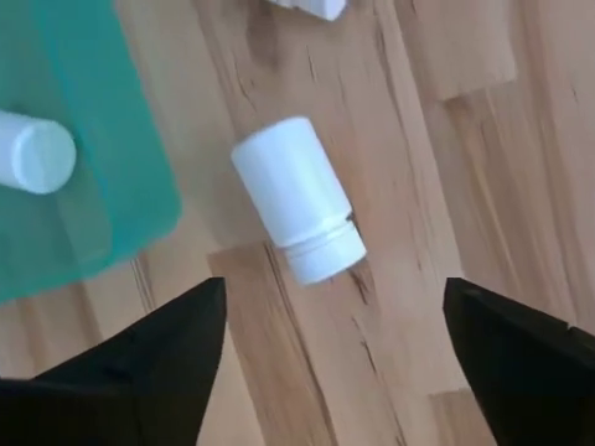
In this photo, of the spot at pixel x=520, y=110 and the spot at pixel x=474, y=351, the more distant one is the spot at pixel x=520, y=110.
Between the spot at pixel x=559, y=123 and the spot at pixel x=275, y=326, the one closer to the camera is the spot at pixel x=559, y=123.
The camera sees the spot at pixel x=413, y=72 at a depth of 0.19 meters.
